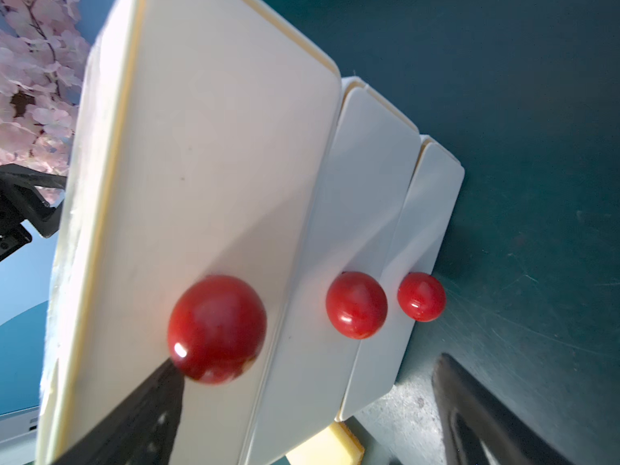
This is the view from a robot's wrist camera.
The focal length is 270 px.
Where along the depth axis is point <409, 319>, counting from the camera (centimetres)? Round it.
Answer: Around 22 centimetres.
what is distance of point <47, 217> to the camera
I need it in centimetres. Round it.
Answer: Around 23 centimetres.
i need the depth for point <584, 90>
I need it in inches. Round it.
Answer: Around 7 inches.
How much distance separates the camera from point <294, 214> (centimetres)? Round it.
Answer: Around 12 centimetres.
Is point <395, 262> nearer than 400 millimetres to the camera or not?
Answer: Yes.
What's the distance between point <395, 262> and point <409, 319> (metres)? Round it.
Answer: Around 0.06 metres.
